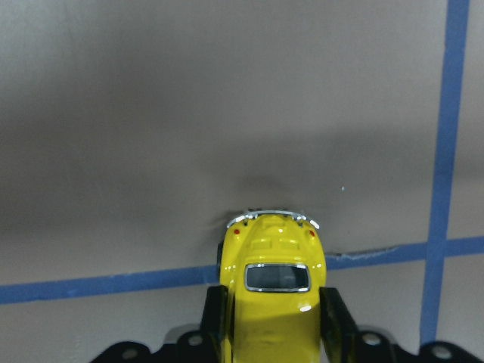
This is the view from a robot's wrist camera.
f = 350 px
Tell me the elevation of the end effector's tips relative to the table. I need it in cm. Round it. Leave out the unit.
2

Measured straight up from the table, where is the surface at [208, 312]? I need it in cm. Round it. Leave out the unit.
5

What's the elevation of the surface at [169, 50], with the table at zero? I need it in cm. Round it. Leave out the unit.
0

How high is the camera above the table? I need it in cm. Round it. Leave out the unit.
16

